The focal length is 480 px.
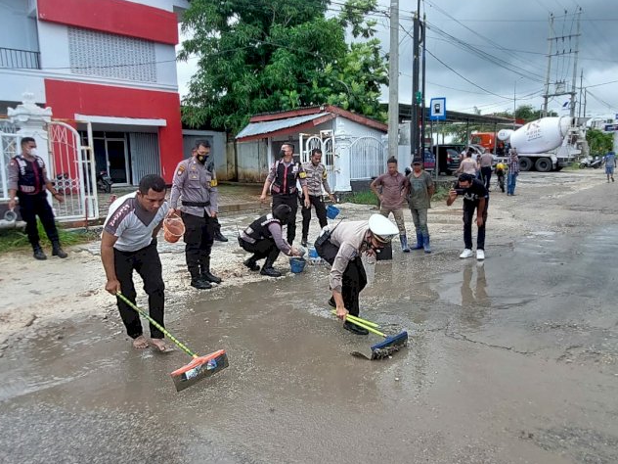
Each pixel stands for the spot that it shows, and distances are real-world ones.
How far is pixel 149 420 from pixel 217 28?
18224 mm

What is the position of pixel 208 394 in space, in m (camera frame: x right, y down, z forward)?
(-0.69, 1.11, 3.33)

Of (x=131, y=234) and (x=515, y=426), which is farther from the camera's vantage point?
(x=131, y=234)

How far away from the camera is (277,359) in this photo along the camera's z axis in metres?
3.85

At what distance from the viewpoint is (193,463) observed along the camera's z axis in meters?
2.60

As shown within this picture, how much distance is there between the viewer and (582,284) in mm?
5668

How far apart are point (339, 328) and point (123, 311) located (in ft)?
6.20

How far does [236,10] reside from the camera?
18475mm

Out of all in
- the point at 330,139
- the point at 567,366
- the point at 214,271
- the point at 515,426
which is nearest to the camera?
the point at 515,426

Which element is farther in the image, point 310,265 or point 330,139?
point 330,139

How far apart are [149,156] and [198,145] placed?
46.1ft

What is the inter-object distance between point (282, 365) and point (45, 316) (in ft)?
9.21

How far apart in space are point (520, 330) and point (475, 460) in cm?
209

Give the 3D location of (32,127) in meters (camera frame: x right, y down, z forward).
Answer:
(-4.85, -1.84, 8.51)

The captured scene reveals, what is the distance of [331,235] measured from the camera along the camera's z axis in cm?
444

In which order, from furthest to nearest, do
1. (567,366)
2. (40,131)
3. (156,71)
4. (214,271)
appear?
(156,71) > (40,131) > (214,271) > (567,366)

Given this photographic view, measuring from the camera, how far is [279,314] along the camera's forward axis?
193 inches

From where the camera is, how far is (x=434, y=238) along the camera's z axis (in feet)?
29.6

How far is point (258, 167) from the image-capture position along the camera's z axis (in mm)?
19590

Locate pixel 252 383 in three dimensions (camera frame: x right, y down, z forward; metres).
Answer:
(-0.40, 1.09, 3.48)

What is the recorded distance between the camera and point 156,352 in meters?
4.04

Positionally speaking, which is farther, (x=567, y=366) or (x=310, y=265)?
(x=310, y=265)

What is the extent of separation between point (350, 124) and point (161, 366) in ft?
42.1
